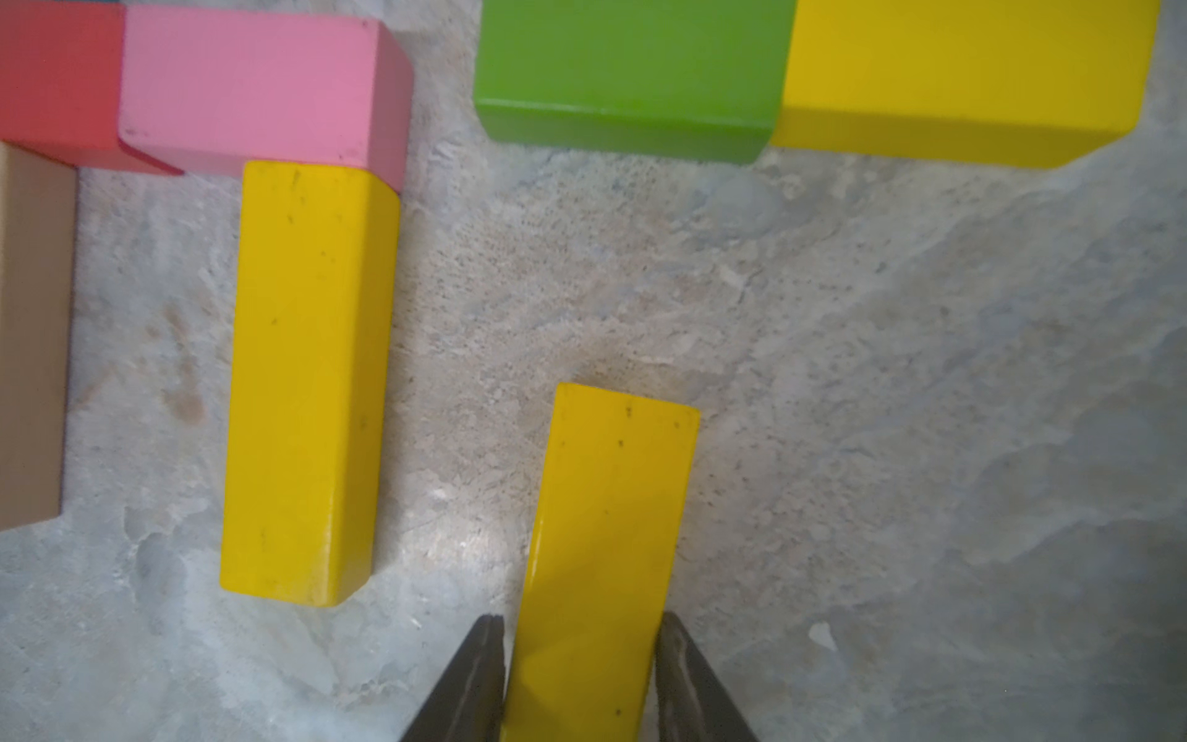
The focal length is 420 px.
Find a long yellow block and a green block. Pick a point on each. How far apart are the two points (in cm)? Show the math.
Long yellow block: at (974, 81), depth ≈ 7.8 cm
Green block: at (620, 75), depth ≈ 8.4 cm
Difference in the image plane ≈ 6.6 cm
Depth difference = 8.4 − 7.8 = 0.6 cm
Total distance = √(difference in the image plane² + depth difference²) = √(6.6² + 0.6²) = 6.6 cm
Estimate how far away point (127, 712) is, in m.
0.120
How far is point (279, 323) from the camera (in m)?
0.094
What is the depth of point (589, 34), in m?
0.084
